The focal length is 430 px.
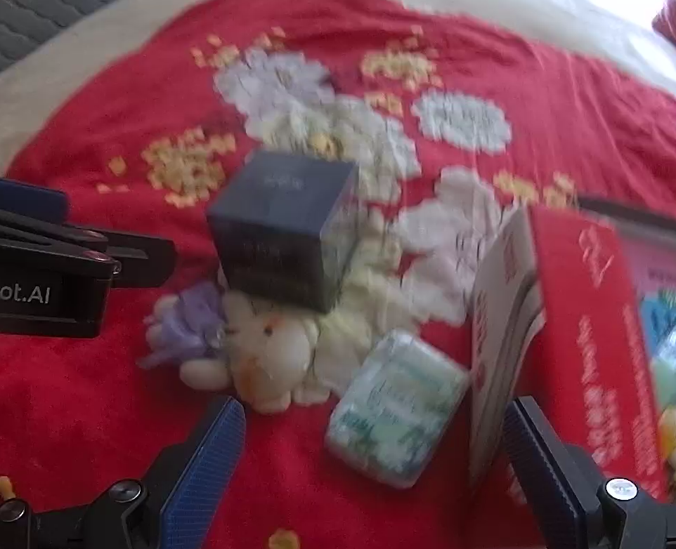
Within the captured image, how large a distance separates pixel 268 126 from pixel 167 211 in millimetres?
136

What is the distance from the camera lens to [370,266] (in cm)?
29.9

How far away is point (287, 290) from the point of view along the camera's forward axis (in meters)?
0.275

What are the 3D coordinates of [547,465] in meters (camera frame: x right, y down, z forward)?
(0.045, 0.042, 0.080)

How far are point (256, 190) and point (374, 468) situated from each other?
17.4 cm

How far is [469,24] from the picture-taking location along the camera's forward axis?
21.62 inches

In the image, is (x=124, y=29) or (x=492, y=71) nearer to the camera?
(x=492, y=71)

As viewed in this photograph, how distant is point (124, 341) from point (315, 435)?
0.140m

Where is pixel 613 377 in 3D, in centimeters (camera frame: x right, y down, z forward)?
(12.2, 4.6, 16.2)

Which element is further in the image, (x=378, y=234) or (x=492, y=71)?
(x=492, y=71)

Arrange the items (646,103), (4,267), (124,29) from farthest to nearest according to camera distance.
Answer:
(124,29) → (646,103) → (4,267)

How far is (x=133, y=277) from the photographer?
0.440 feet

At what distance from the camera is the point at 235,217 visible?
9.70 inches

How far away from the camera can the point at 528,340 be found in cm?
18.1

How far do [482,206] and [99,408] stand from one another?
309 millimetres

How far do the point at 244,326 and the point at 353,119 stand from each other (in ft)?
0.826

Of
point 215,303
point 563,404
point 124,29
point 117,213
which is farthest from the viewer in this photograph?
point 124,29

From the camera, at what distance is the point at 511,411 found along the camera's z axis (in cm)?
10.5

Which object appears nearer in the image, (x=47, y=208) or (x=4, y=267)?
(x=4, y=267)

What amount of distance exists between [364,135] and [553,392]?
0.297 meters

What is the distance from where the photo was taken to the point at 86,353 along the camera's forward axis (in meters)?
0.251

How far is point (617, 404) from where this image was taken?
0.155m

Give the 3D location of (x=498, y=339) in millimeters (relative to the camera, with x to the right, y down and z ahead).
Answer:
(82, 33, 210)
